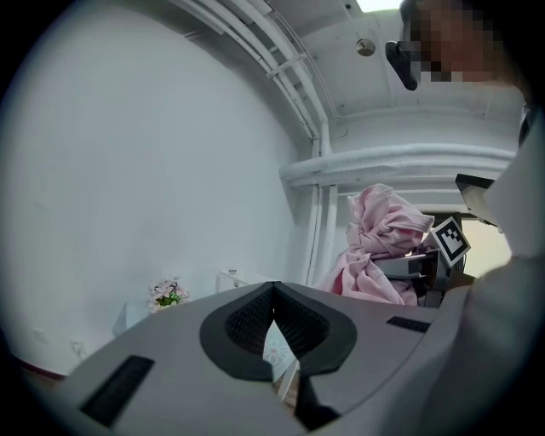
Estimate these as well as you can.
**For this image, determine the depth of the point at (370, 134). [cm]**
126.1 centimeters

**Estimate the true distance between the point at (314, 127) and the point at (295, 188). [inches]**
34.0 inches

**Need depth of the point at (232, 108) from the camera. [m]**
0.873 meters

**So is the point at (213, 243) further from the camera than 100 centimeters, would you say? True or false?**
false

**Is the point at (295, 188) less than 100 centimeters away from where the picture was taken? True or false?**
false

